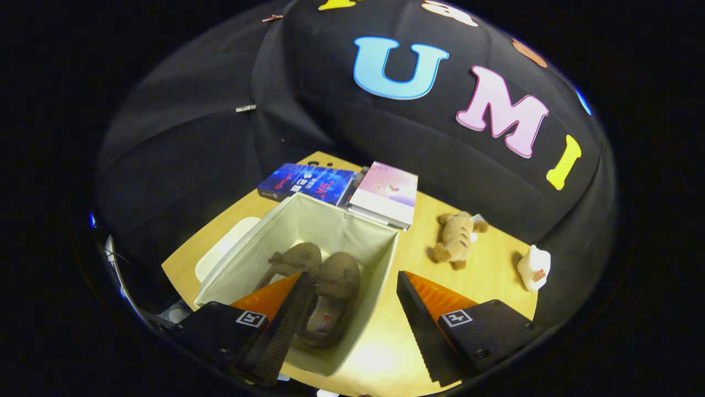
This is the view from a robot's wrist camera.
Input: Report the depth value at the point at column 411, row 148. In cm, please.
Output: 65.0cm.
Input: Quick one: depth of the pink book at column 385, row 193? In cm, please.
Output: 47.6cm.
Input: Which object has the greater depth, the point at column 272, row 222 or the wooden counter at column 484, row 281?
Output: The wooden counter at column 484, row 281.
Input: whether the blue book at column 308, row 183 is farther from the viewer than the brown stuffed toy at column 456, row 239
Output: Yes.
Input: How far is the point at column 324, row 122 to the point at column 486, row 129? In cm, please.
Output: 66.4cm.
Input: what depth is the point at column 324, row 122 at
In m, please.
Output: 0.711m.
